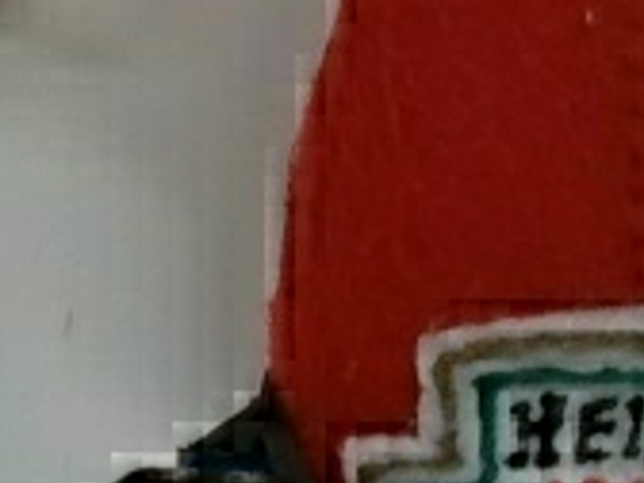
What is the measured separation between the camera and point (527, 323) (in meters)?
0.14

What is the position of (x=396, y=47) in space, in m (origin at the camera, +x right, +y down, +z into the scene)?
(0.009, -0.024, 0.147)

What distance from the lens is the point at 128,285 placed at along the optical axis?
228 mm

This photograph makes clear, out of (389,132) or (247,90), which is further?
(247,90)

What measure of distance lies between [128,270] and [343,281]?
0.09 m

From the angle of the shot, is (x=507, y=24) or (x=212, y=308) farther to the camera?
(x=212, y=308)

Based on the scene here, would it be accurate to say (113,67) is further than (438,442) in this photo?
Yes

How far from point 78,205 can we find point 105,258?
12 millimetres

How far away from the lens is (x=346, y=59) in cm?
14.8

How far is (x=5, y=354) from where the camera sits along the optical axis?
0.23 m

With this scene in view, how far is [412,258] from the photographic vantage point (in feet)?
0.47

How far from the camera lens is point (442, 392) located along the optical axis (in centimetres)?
13.8

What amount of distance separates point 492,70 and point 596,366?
3.8 cm

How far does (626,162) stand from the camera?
145 mm

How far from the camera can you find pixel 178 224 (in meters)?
0.23

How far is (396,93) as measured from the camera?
146 millimetres

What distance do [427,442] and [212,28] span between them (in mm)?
121

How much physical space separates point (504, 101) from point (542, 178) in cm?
1.1

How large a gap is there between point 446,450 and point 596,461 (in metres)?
0.02

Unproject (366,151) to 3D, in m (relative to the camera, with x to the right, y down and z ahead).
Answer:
(0.005, -0.011, 0.146)

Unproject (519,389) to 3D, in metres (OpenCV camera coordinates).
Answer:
(0.023, 0.017, 0.138)
